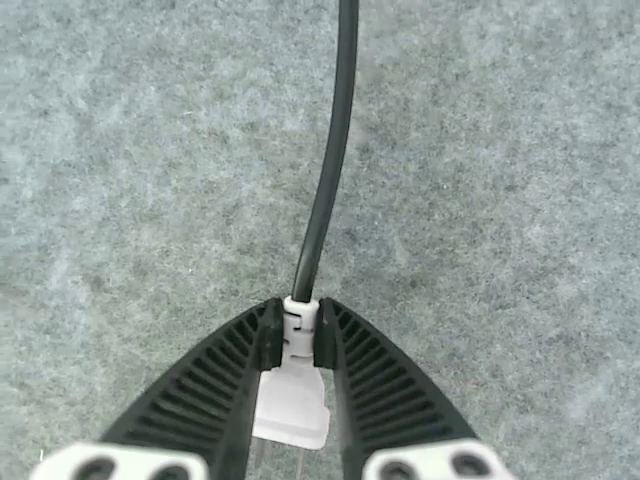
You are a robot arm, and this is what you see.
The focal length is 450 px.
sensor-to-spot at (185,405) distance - 9 cm
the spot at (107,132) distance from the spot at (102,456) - 14 cm
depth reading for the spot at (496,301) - 18 cm
